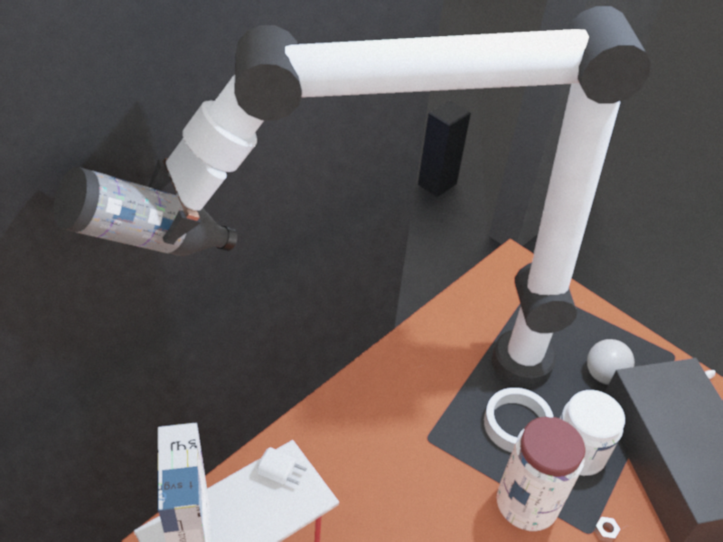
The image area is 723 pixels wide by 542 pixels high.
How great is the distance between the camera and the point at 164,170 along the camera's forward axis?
3.088 ft

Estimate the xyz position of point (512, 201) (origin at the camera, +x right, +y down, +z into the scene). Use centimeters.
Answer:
(44.2, -20.2, 234.1)

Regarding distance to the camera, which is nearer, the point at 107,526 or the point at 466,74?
the point at 466,74

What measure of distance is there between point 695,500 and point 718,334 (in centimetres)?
142.1

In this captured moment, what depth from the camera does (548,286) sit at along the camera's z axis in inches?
41.47

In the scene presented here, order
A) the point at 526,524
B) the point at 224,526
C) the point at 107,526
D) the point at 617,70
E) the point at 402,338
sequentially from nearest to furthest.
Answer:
the point at 617,70, the point at 224,526, the point at 526,524, the point at 402,338, the point at 107,526

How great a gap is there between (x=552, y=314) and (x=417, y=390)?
0.765ft

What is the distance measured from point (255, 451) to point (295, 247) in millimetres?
388

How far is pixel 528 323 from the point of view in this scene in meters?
1.086

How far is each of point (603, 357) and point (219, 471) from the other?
22.35 inches

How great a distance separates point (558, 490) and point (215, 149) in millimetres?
561

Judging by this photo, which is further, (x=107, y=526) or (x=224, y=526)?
(x=107, y=526)

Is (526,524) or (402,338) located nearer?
(526,524)

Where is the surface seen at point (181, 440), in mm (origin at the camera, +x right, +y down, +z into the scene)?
(-168, 158, 747)

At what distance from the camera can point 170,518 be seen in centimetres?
71.3

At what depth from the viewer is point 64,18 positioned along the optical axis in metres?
0.800

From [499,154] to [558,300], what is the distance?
1794 millimetres

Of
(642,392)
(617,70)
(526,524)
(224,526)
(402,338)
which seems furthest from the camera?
(402,338)

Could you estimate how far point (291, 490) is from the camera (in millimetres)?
910

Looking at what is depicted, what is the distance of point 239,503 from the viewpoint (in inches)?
35.21

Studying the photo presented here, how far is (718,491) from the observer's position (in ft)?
3.286

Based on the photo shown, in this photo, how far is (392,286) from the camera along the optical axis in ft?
5.656

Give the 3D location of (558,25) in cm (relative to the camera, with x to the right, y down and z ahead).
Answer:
(47.4, -59.2, 193.6)
